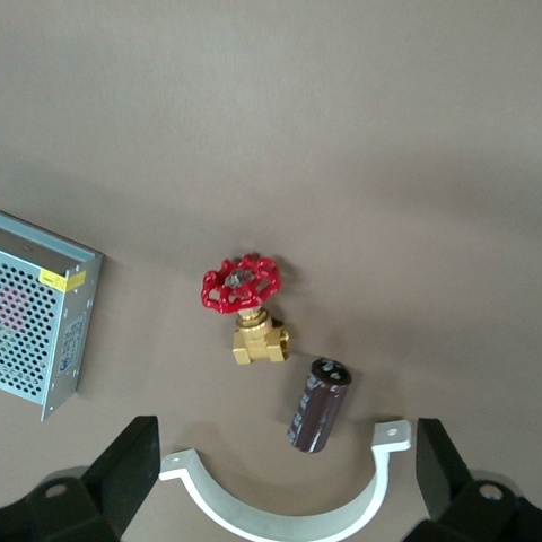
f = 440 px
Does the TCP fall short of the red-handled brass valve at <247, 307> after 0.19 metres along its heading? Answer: No
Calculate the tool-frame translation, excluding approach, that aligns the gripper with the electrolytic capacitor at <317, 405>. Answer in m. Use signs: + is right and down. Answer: 0.012, 0.037
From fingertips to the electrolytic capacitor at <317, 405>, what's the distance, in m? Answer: 0.133
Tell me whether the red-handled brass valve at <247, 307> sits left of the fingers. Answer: Yes
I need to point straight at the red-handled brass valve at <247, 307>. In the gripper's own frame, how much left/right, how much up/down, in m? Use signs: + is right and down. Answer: -0.030, -0.035
